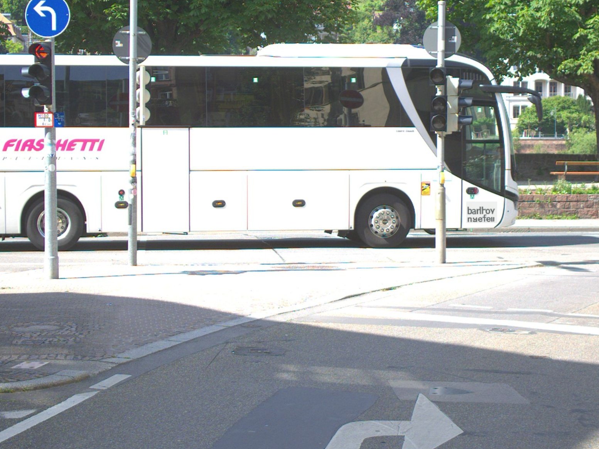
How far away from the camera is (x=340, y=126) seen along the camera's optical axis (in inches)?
963

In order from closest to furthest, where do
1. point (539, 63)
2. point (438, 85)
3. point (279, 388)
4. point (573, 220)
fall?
1. point (279, 388)
2. point (438, 85)
3. point (573, 220)
4. point (539, 63)

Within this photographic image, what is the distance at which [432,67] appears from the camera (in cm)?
2460

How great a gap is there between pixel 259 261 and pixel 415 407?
1305 cm

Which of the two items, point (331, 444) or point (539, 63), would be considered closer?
point (331, 444)

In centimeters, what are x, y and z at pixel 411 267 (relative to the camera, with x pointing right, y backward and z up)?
(171, -2027, -65)

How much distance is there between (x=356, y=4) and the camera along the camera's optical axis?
121 feet

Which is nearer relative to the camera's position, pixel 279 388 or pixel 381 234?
pixel 279 388

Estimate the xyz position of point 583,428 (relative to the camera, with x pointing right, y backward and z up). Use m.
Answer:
(1.81, -8.47, -1.30)

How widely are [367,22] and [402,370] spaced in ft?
88.2

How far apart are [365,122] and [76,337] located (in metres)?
13.1

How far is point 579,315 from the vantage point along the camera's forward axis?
15.1 m

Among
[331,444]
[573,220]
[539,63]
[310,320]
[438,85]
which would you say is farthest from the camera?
[539,63]

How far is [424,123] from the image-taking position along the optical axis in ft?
80.8

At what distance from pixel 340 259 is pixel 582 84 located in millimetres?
23042

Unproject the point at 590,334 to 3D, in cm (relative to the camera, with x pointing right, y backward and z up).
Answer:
(297, -1355, -112)

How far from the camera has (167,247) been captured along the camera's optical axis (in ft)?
81.2

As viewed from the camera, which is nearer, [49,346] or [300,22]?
[49,346]

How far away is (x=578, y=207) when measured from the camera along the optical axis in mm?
34772

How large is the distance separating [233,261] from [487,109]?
6.06 m

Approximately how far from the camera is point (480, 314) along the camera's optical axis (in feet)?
49.6

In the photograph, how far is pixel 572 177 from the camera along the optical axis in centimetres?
3729

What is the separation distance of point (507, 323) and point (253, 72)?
11163mm
